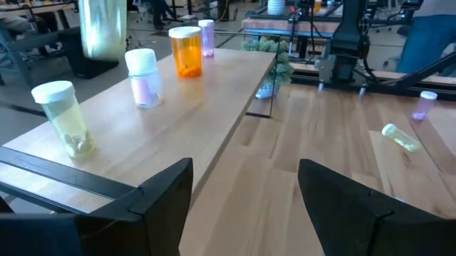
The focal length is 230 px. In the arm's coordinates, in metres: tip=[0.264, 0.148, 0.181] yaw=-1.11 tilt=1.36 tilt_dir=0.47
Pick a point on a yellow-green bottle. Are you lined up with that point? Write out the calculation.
Yellow-green bottle: at (66, 117)
Spot straight below the gripper: below the picture
Error right in the picture ≈ -0.143 m
Error up in the picture ≈ 0.079 m
Picture right, in the arm's axes = (cos(yaw), sin(yaw)) = (cos(-1.11), sin(-1.11)) = (0.445, -0.896)
Picture up, in the arm's axes = (-sin(yaw), cos(yaw)) = (0.896, 0.445)
Move = error right × picture right + error up × picture up = -0.143 × (0.445, -0.896) + 0.079 × (0.896, 0.445) = (0.007, 0.163) m
Target = tip + move = (0.264, 0.148) + (0.007, 0.163) = (0.271, 0.311) m
Length of the move = √(0.007² + 0.163²) = 0.163 m
Lined up (within 0.02 m)? 0.163 ≥ 0.02, so no
